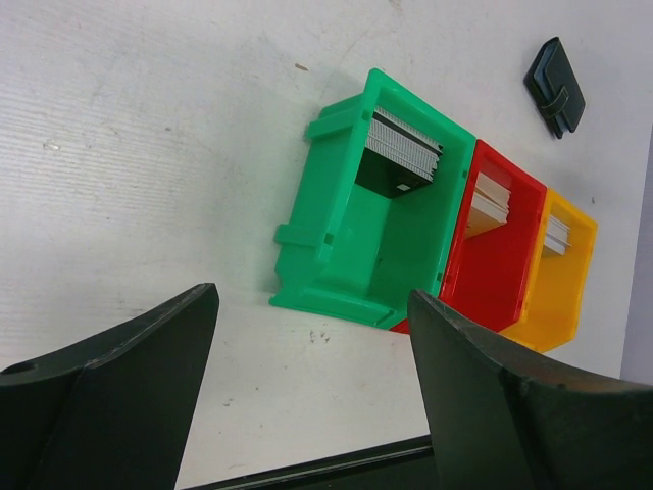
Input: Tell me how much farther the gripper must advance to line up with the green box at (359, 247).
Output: 15.9 cm.
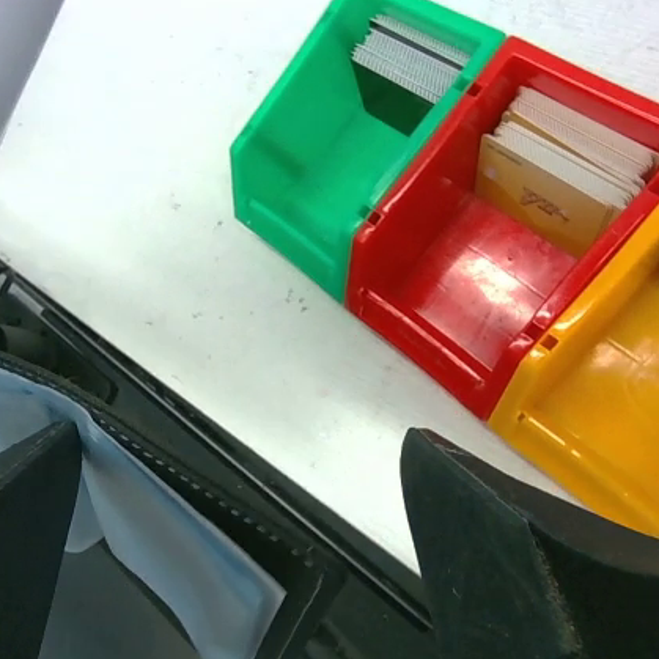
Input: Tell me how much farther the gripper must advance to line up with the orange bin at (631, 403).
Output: 12.5 cm.
